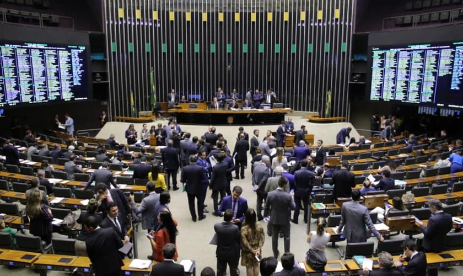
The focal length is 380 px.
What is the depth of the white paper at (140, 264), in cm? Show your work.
Opposite edges: (130, 263), (151, 265)
Actual size ≈ 27.0 cm
Size in the image = √((151 - 130)² + (265 - 263)²) = 21 px
Depth = focal length × actual size / size in the image = 380 × 27.0 / 21 = 488.6 cm
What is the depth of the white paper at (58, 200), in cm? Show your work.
Opposite edges: (49, 202), (64, 197)
Actual size ≈ 29.8 cm
Size in the image = √((64 - 49)² + (202 - 197)²) = 16 px
Depth = focal length × actual size / size in the image = 380 × 29.8 / 16 = 707.8 cm
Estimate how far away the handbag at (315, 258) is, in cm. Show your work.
Opposite edges: (316, 249), (316, 270)
Actual size ≈ 27.1 cm
Size in the image = 270 - 249 = 21 px
Depth = focal length × actual size / size in the image = 380 × 27.1 / 21 = 490.4 cm
